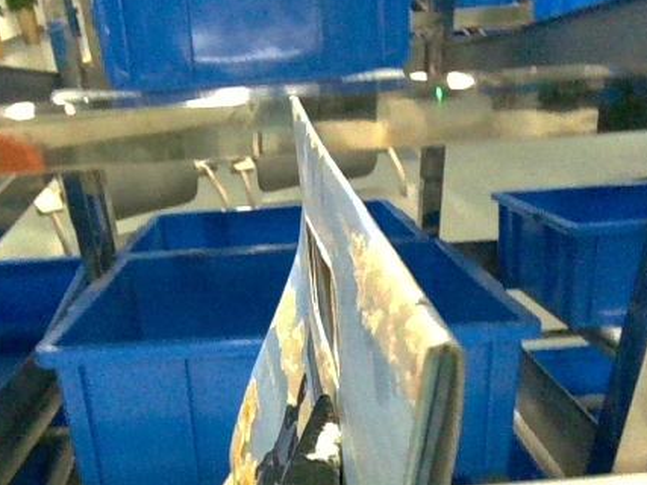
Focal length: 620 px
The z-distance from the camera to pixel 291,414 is 14.4 centimeters.
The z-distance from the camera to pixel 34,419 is 78.7 centimeters.
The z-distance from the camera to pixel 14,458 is 69.6 centimeters.
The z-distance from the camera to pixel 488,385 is 59.0 centimeters.
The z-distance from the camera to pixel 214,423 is 57.8 centimeters.
